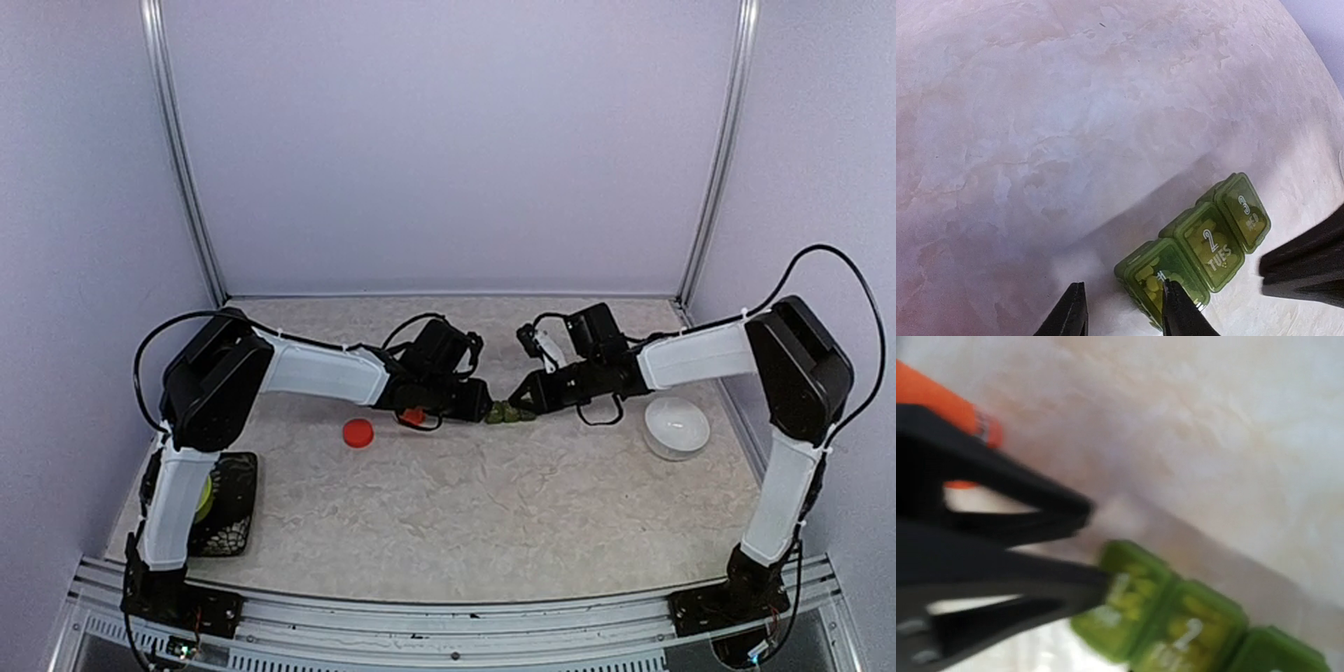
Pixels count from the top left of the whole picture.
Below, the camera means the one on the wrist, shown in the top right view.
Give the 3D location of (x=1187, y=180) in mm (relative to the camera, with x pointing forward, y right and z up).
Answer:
(143, 40, -7)

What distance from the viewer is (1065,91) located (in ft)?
0.434

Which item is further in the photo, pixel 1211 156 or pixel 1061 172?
pixel 1211 156

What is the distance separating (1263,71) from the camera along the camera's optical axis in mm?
210

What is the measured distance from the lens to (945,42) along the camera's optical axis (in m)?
0.115

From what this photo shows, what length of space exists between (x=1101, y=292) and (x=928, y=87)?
0.143 m

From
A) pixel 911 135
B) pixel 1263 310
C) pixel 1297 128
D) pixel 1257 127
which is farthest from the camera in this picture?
pixel 1297 128

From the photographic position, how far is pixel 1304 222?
176 millimetres

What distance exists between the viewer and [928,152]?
9.9 centimetres

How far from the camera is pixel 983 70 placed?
119 mm

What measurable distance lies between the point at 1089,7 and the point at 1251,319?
0.817ft

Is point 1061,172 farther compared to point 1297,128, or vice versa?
point 1297,128

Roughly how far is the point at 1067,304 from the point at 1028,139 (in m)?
0.080

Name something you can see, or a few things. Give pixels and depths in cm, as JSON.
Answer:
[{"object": "containers", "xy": [1198, 245], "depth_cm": 10.7}]

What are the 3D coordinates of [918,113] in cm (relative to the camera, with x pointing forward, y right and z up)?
(10.1, -10.7, 2.9)

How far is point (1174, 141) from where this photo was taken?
147mm

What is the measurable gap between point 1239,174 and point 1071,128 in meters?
0.095

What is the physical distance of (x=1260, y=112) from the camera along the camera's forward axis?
7.36 inches
